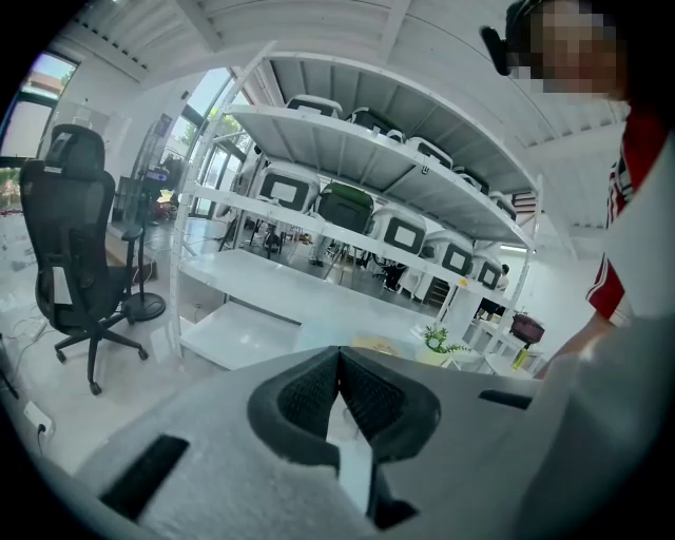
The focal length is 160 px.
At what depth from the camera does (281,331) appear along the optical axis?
116.0 centimetres

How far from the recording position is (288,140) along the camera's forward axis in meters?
0.747

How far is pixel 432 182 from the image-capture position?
2.171 feet

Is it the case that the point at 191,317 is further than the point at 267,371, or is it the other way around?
the point at 191,317

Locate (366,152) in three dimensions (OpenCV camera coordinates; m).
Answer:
(0.146, -0.560, 0.665)

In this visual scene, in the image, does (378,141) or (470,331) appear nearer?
(378,141)

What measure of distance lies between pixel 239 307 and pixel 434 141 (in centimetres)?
181.5

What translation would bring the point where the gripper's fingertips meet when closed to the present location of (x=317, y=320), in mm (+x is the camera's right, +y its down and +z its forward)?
(-85, 167, 532)

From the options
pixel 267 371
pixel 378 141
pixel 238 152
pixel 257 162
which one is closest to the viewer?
pixel 267 371

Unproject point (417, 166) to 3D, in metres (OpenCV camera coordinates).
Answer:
(0.341, -0.430, 0.562)

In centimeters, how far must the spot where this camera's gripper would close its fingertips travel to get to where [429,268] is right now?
65.1

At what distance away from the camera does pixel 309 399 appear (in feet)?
0.229

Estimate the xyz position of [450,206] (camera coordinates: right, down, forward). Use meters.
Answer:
(0.706, -0.379, 0.821)

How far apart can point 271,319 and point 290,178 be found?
1091 millimetres

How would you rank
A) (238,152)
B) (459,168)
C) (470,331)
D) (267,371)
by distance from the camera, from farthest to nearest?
(238,152) > (470,331) > (459,168) > (267,371)

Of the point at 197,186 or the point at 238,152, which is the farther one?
the point at 238,152

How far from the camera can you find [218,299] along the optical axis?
1286 mm

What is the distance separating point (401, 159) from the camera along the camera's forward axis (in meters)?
0.617

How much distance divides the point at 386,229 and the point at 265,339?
3.488ft

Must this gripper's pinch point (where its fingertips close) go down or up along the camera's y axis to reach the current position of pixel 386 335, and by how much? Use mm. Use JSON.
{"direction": "down", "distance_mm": 268}

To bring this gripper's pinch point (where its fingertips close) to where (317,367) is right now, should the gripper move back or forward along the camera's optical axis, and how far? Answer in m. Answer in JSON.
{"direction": "back", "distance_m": 0.029}

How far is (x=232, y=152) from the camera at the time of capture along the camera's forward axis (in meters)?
3.850

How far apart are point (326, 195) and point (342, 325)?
2.027ft

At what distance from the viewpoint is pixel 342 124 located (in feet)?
1.645

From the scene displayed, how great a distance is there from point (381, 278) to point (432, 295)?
1.336 meters

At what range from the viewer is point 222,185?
13.734ft

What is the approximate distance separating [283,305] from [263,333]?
60.1 centimetres
